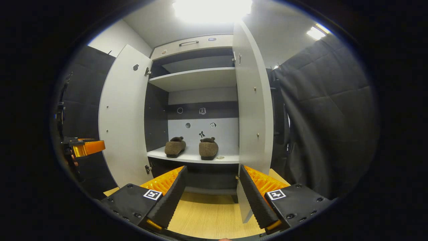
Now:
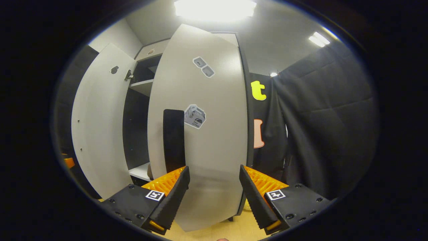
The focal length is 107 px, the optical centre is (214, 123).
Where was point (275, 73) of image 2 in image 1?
[276, 65]
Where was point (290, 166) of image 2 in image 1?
[292, 153]
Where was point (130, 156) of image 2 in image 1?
[149, 139]
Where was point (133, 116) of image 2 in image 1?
[152, 106]
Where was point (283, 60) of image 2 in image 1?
[282, 53]
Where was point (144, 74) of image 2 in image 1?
[159, 70]
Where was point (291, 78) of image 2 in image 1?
[290, 70]
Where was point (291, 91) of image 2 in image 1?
[290, 82]
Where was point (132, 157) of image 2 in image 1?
[151, 140]
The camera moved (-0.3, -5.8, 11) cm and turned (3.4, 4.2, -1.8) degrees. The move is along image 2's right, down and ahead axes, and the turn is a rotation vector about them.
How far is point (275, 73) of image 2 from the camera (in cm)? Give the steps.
Same point in image 1: (276, 65)
Lens distortion: too large to triangulate
Depth by eye ≈ 107.2 cm
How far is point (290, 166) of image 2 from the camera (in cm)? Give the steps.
Same point in image 1: (292, 153)
Lens distortion: too large to triangulate
Depth by eye ≈ 81.9 cm
